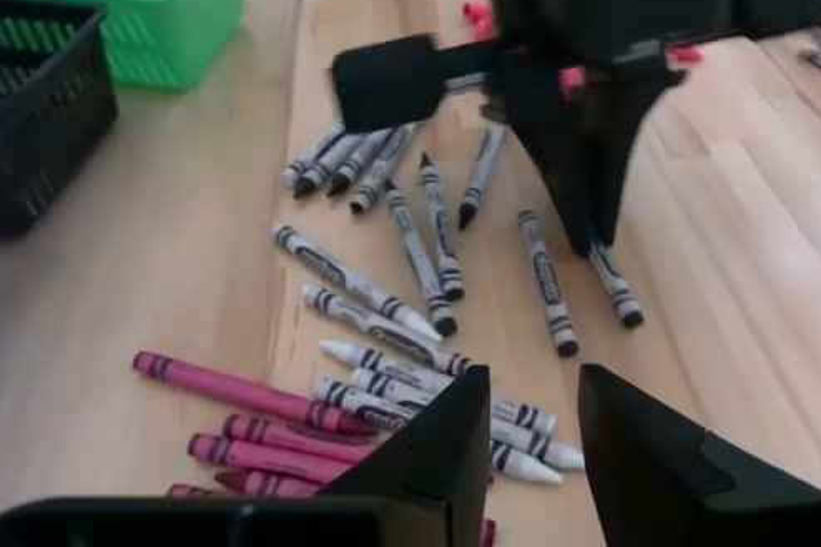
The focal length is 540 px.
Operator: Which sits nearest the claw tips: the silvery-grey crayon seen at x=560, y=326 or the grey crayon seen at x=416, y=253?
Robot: silvery-grey crayon
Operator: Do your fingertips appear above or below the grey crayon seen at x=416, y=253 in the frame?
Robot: below
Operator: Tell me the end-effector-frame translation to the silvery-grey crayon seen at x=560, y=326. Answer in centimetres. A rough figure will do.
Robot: 2 to the right, then 3 down, then 10 forward
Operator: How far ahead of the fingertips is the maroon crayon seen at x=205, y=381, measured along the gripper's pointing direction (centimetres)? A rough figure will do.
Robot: 7
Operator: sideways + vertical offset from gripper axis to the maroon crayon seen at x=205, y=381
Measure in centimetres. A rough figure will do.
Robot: 11 to the left, then 4 down
